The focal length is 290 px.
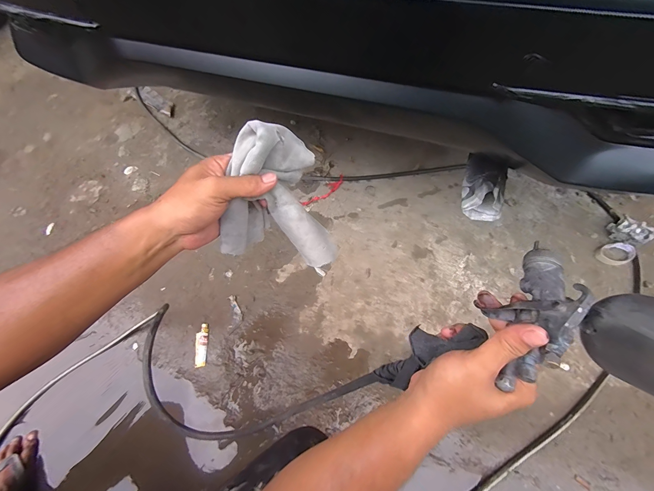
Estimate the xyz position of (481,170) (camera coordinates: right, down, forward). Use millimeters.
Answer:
(321, -156, 602)

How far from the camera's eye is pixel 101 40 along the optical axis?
0.593 meters

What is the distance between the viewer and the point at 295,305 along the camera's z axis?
2.718 feet

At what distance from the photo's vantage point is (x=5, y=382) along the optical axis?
28.7cm

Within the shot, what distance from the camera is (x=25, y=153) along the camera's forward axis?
1196 millimetres

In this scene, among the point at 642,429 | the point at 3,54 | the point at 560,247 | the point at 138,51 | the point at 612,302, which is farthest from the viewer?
the point at 3,54

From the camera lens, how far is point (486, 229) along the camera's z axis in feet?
2.976

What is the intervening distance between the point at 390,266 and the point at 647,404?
679 millimetres

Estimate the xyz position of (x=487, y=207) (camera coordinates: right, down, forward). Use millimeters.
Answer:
(331, -77, 598)

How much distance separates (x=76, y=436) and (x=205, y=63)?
2.922 ft

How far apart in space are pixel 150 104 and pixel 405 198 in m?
1.219

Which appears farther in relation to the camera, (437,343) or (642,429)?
(642,429)

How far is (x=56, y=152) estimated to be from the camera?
119.7cm

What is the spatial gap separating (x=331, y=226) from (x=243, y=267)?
0.308 m

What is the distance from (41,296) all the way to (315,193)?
825 mm

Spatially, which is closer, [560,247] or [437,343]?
[437,343]

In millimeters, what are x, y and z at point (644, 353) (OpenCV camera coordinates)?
(236, 80, 215)

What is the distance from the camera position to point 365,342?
2.489 feet

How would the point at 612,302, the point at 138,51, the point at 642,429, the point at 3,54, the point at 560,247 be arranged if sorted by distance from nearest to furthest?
the point at 612,302, the point at 138,51, the point at 642,429, the point at 560,247, the point at 3,54

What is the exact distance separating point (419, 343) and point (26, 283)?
38.9 centimetres

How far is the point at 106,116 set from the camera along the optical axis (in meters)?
1.343

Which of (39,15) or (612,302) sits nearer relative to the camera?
(612,302)

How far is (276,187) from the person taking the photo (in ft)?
1.062
